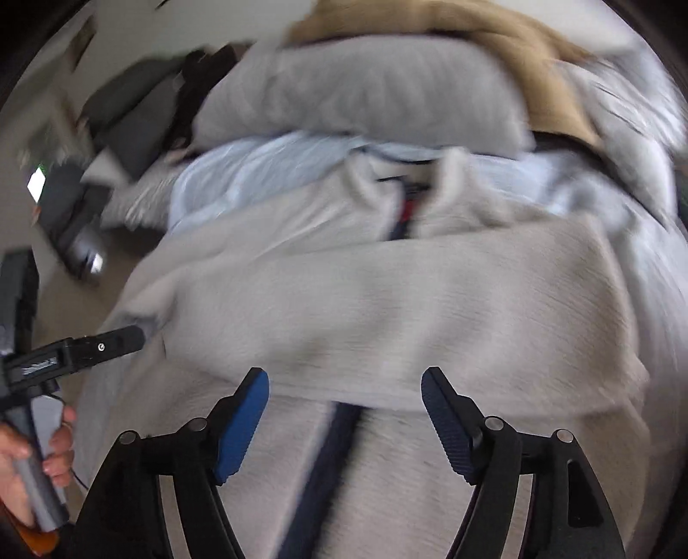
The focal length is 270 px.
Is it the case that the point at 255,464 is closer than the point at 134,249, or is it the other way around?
the point at 255,464

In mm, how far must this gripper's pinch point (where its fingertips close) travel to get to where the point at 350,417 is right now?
61

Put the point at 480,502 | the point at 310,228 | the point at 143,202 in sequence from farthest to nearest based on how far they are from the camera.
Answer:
the point at 143,202
the point at 310,228
the point at 480,502

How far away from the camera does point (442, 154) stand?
0.281m

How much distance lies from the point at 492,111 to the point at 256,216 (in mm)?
387

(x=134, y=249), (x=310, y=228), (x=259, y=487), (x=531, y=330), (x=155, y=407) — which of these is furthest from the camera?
(x=134, y=249)

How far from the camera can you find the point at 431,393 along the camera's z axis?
97 millimetres

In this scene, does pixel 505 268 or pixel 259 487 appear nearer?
pixel 259 487

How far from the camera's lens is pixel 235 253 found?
313mm

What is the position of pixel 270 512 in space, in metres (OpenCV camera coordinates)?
(-0.051, 0.142, 0.128)

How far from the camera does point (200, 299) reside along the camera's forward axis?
10.37 inches

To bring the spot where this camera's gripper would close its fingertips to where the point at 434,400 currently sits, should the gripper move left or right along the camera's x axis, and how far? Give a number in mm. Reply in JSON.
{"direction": "right", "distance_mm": 33}

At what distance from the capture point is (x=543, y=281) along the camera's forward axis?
190mm

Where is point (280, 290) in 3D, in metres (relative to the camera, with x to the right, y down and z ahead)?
(-0.064, -0.008, 0.249)

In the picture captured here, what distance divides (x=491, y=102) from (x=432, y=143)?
0.407 feet

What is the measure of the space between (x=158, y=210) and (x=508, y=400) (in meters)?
0.818

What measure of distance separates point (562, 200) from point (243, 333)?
0.457 m

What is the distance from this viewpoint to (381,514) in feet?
0.414

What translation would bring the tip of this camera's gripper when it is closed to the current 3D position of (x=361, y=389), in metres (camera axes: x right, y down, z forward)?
(0.009, 0.025, 0.042)

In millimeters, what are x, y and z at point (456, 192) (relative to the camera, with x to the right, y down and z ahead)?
(131, -125, 278)

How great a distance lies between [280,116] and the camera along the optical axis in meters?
0.441

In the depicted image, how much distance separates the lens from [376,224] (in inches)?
11.98

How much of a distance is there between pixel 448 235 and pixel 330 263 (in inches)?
4.78

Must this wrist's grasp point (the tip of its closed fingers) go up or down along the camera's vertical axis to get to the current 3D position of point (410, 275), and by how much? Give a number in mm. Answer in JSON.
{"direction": "up", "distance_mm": 56}

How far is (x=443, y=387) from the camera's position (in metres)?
0.091

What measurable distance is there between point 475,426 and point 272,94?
601mm

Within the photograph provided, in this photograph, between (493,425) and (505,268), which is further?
(505,268)
